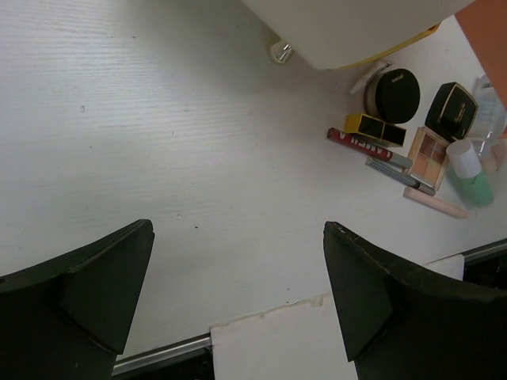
the grey pencil at x=395, y=172 forward separation from the fingertips along the approach axis = 0.190 m
fingertips to the open palette at x=428, y=152 along approach axis = 0.223 m
the open palette at x=428, y=152 left-right offset relative to the gripper = Right: 0.245 m
fingertips to the red lettered stick at x=352, y=138 = 0.253 m
the grey pencil at x=395, y=172 left/right of gripper = Right
